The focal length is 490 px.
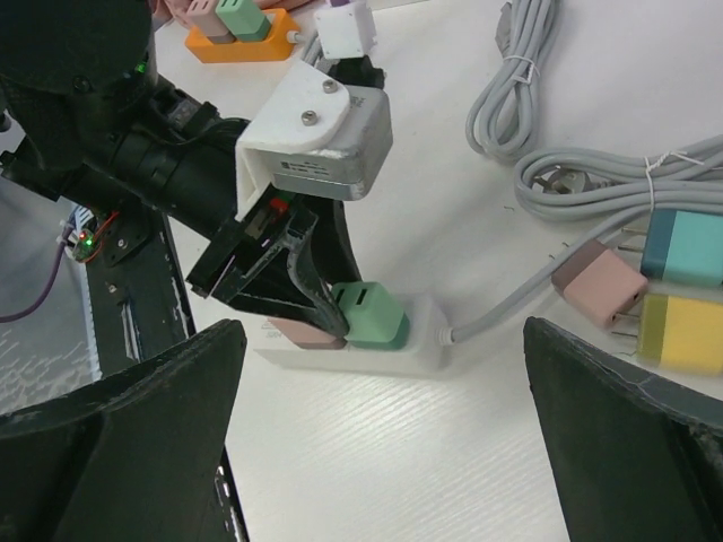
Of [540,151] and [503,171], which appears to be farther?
[503,171]

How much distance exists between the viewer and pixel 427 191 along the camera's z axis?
420 mm

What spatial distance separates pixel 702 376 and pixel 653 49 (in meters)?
0.26

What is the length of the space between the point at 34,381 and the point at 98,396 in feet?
1.94

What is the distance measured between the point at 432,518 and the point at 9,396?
52.2cm

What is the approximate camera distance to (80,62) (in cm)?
18.3

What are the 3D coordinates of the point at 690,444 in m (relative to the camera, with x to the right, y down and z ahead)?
(0.046, 0.024, 0.065)

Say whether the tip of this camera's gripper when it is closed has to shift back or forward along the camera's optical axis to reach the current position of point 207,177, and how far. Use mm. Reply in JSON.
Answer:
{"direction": "forward", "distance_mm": 89}

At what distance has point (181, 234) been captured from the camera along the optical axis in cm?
55.3

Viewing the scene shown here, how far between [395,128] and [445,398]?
10.09 inches

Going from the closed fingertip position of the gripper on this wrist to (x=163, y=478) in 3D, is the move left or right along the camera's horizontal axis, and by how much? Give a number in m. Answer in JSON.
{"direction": "left", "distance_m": 0.045}

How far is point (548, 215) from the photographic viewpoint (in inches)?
13.64

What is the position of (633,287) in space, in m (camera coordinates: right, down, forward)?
(0.168, 0.010, 0.293)

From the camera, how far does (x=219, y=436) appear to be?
0.13 m

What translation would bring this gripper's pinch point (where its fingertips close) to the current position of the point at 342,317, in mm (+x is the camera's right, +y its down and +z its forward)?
(-17, 12, 158)

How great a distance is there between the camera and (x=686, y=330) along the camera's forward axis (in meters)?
0.27

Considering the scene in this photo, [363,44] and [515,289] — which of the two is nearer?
[363,44]

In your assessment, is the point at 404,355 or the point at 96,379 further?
the point at 96,379

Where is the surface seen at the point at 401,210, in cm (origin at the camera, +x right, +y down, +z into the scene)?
(3.6, -5.3, 42.6)

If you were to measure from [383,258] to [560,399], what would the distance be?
1.005 ft

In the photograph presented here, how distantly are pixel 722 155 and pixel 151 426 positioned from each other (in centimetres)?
36.1

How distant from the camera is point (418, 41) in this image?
0.49 meters

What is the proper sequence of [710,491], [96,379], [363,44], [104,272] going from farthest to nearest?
[104,272], [96,379], [363,44], [710,491]

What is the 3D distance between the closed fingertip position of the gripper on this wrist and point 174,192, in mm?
143

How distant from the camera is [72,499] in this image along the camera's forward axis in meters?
0.07

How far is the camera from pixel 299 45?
57.7 centimetres

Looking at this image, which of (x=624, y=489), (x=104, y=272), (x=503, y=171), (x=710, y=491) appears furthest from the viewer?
(x=104, y=272)
